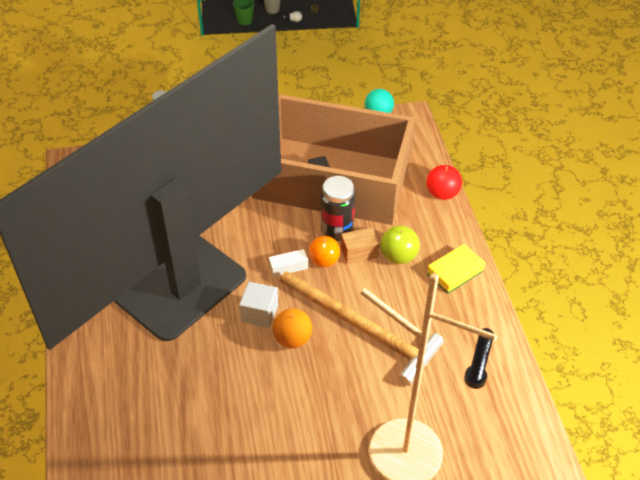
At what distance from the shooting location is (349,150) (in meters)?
1.948

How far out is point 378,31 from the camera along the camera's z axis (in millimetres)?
3617

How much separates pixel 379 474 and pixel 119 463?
0.429 meters

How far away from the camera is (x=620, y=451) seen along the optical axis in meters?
2.400

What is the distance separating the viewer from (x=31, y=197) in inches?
50.00

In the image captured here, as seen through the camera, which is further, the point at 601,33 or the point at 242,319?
the point at 601,33

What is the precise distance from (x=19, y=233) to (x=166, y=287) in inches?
17.28

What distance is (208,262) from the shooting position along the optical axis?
1.732 metres

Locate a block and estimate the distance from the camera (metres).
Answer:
(288, 262), 1.712 metres

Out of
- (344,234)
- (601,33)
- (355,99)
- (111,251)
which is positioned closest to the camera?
(111,251)

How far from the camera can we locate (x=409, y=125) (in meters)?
1.830

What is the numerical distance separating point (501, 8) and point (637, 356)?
173.8 cm

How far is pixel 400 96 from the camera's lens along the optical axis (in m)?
3.354

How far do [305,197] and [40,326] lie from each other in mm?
611

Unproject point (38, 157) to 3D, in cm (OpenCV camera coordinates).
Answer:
(-99.4, -29.1, 313.1)

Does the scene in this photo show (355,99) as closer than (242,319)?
No

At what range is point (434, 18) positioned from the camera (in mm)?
3677

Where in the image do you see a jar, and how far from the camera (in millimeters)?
(337, 207), 1700 millimeters

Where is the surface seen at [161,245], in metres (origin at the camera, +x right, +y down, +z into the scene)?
(-0.282, 0.010, 1.575)
